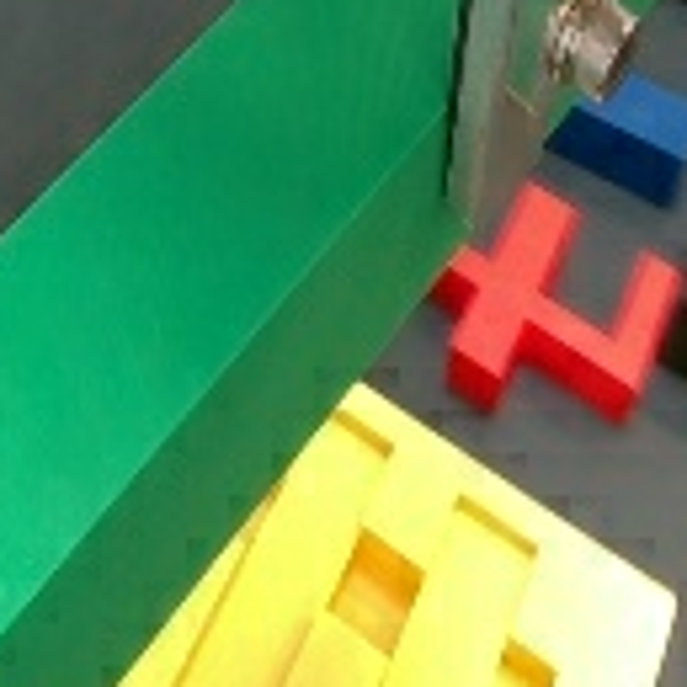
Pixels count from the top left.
point-to-point distance the spot at x=380, y=609–the red block at x=556, y=306: 15.9 centimeters
dist the spot at x=189, y=370 to the spot at x=497, y=98: 5.8 centimeters
the red block at x=556, y=306 depth beyond the spot at x=497, y=98: 32.3 centimeters
